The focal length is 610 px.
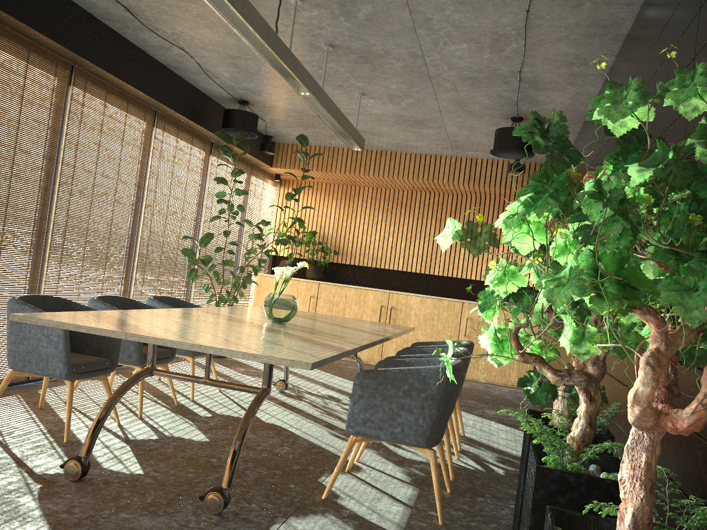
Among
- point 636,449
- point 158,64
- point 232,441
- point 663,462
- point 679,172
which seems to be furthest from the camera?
point 158,64

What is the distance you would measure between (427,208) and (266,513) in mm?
7923

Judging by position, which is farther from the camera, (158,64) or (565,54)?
(158,64)

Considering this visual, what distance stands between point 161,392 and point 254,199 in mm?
4847

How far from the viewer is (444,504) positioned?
13.0ft

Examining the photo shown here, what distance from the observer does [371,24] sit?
5088 mm

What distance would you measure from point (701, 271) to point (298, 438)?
14.4 feet

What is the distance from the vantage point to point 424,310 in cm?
1010

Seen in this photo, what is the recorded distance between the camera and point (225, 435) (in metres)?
4.92

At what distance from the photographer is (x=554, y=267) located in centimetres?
121

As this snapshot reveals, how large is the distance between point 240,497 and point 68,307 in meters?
2.31

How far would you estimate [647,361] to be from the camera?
124 cm

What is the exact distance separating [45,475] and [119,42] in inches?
169

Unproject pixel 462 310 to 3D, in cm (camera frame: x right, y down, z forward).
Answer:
(177, 75, 999)

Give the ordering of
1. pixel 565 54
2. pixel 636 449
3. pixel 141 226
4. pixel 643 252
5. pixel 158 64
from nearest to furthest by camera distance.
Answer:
pixel 636 449, pixel 643 252, pixel 565 54, pixel 158 64, pixel 141 226

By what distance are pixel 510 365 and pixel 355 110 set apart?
478cm

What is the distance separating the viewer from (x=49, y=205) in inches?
227

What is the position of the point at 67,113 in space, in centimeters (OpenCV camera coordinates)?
(-275, -145, 588)

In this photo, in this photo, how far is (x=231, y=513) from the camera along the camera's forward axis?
3386 millimetres

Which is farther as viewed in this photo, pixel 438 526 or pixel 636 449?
pixel 438 526

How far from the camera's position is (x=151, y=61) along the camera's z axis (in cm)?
664

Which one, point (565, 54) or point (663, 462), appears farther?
point (565, 54)

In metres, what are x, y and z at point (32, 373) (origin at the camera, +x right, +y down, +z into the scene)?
(-2.28, 0.77, 4.35)
